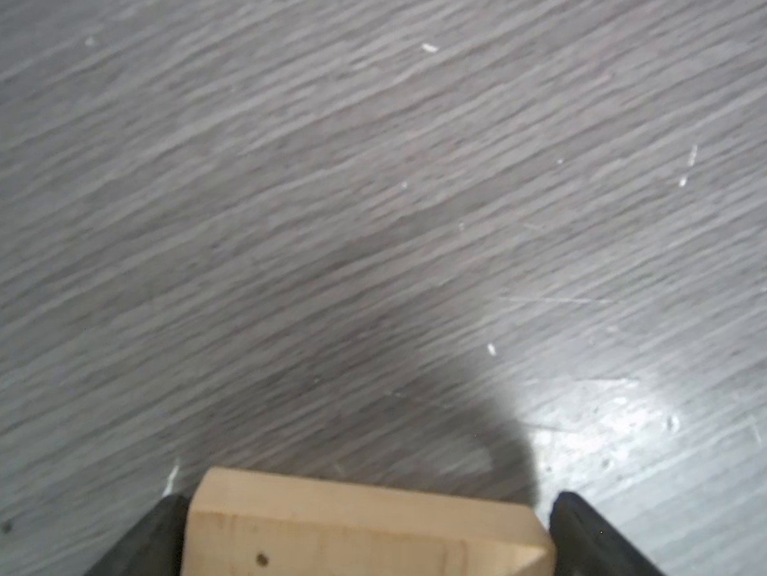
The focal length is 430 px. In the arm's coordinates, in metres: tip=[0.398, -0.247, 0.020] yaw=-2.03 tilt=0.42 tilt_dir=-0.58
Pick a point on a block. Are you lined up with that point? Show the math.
Block: at (314, 560)
Spot straight below the gripper: (359, 525)
Gap right in the picture ≈ -0.010 m
Gap up in the picture ≈ 0.002 m
Picture right, in the arm's axes = (cos(yaw), sin(yaw)) = (cos(-2.03), sin(-2.03)) = (-0.443, -0.896)
Picture up, in the arm's axes = (-sin(yaw), cos(yaw)) = (0.896, -0.443)
Move = gap right × picture right + gap up × picture up = -0.010 × (-0.443, -0.896) + 0.002 × (0.896, -0.443) = (0.006, 0.008) m
Goal = tip + move = (0.398, -0.247) + (0.006, 0.008) = (0.404, -0.239) m
Length of the move = √(0.006² + 0.008²) = 0.010 m
Lined up (within 0.02 m)? 0.010 < 0.02, so yes
